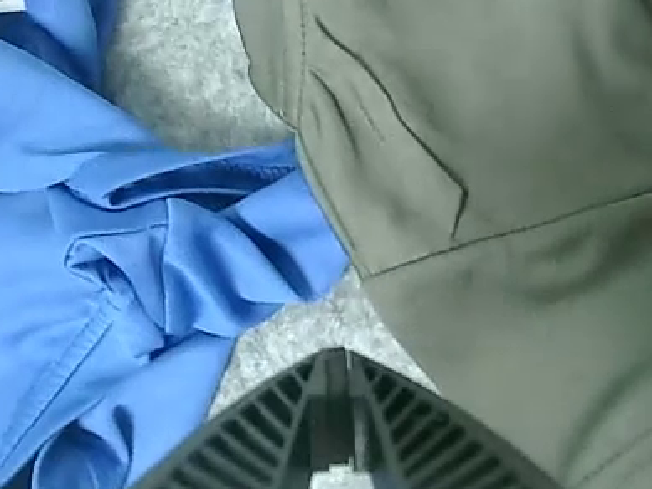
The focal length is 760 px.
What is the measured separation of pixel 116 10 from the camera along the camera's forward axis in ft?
0.928

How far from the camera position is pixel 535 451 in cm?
21.4

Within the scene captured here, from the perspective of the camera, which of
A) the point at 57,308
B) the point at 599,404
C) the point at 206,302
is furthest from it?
the point at 57,308

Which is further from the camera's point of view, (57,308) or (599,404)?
(57,308)

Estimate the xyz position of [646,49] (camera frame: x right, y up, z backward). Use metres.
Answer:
(0.091, 0.056, -0.209)

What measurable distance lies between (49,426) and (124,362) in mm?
30

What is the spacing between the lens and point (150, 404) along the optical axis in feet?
0.830

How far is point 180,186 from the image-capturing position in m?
0.228

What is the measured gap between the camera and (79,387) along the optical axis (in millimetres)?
257

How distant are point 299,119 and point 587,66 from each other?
0.308 feet

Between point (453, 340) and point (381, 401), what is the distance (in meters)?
0.114

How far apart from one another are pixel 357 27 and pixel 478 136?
0.183ft

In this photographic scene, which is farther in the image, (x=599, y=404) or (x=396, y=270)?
(x=396, y=270)

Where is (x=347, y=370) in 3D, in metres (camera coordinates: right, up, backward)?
(0.004, -0.021, -0.126)

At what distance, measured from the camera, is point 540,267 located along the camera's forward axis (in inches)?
8.59

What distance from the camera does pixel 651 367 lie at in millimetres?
203

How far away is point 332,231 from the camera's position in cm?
23.2

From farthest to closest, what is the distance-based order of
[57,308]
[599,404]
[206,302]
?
[57,308]
[206,302]
[599,404]

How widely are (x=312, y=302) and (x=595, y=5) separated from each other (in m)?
0.125

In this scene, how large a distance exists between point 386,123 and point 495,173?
0.039 metres

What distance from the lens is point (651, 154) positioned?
0.679ft

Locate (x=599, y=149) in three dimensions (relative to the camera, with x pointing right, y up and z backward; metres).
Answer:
(0.079, 0.027, -0.213)

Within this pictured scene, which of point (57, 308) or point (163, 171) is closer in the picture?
point (163, 171)
